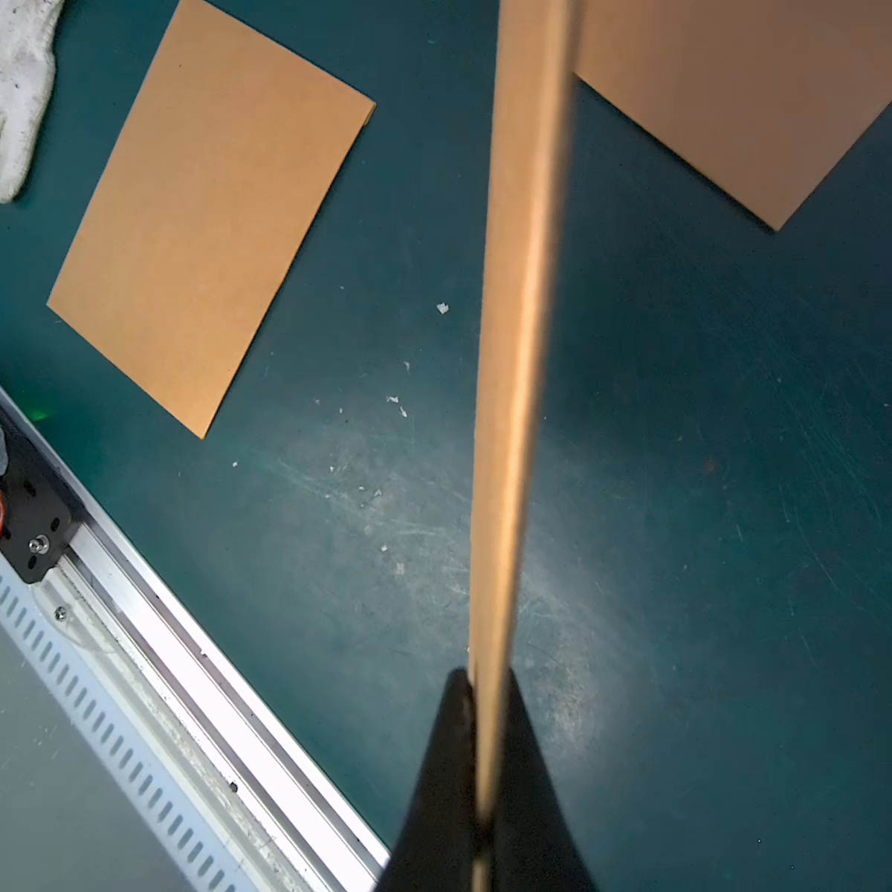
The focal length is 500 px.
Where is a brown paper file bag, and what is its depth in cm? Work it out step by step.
Pixel: (244, 125)
Edge pixels: (116, 365), (280, 47)
Size in pixels = sqrt((280 - 116)**2 + (365 - 47)**2) = 358 px
Real size ~ 23.6 cm
Distance from the camera = focal length * real size / size in pixels = 500 * 23.6 / 358 = 33.0 cm
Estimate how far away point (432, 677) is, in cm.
30.0
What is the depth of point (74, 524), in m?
0.37
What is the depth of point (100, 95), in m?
0.37
